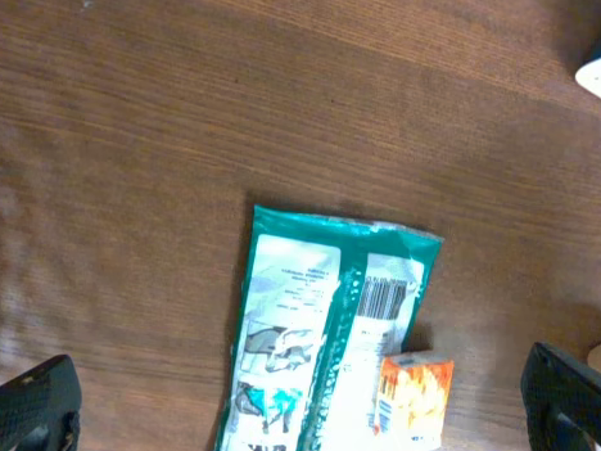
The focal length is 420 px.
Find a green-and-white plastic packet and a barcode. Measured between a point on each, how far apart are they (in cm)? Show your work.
Green-and-white plastic packet: at (337, 278), depth ≈ 29.8 cm
Barcode: at (385, 291), depth ≈ 30.7 cm
Gap in the image plane ≈ 3.8 cm
Depth gap = 30.7 − 29.8 = 0.9 cm
Straight-line distance = √(gap in the image plane² + depth gap²) = √(3.8² + 0.9²) = 3.9 cm
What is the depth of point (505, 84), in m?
0.307
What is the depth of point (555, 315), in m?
0.346
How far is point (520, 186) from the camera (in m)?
0.323
